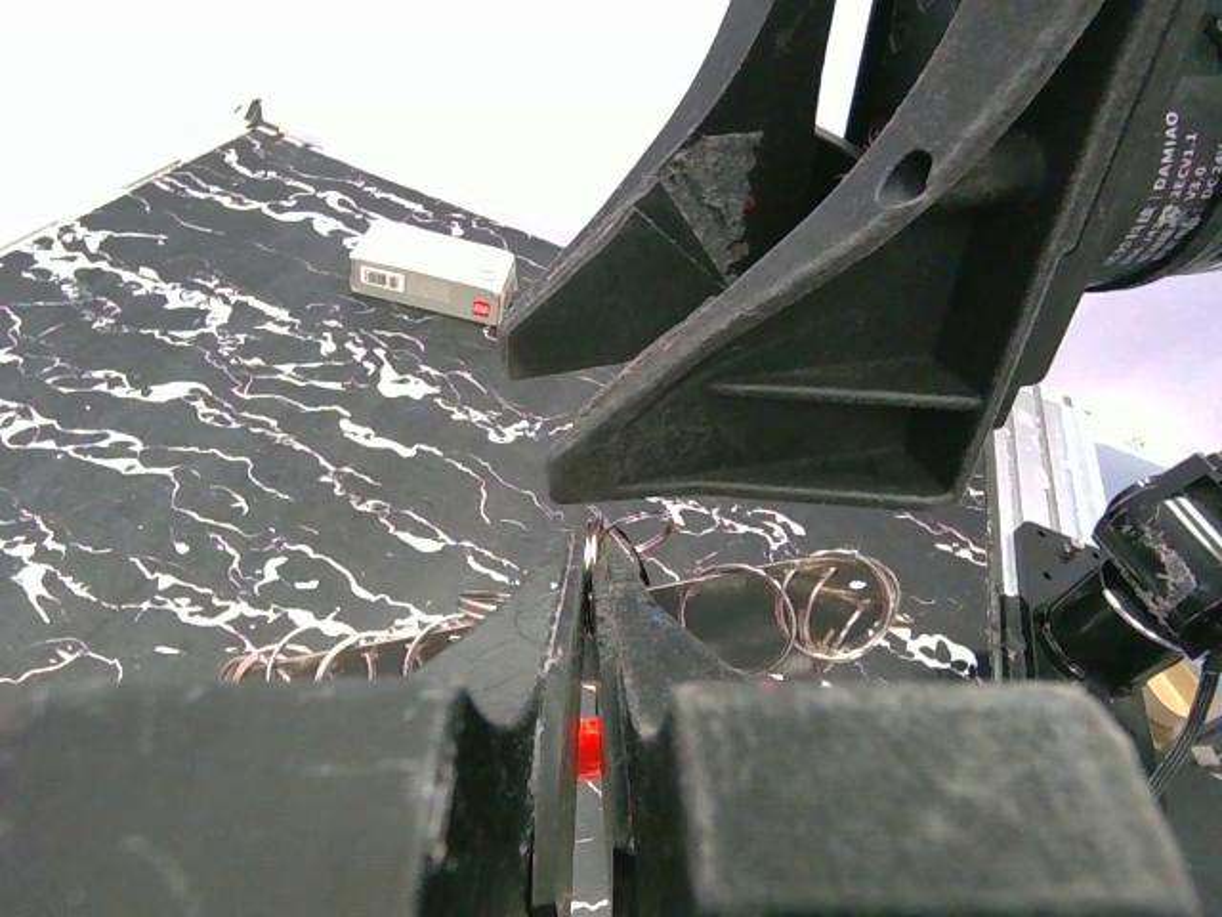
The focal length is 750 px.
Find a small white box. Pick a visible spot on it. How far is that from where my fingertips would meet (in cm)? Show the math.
Where the fingertips would meet: at (587, 559), depth ≈ 14.9 cm
Small white box: at (409, 266), depth ≈ 54.0 cm
Ahead = object depth - fingertip depth = 54.0 - 14.9 = 39.1 cm
Right of the fingertips ≈ -13.4 cm
Down from the fingertips ≈ -16.1 cm
Total distance = √(ahead² + right² + down²) = √(39.1² + (-13.4)² + (-16.1)²) = 44.4 cm
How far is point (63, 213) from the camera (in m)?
0.552
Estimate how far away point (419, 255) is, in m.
0.551
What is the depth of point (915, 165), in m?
0.113
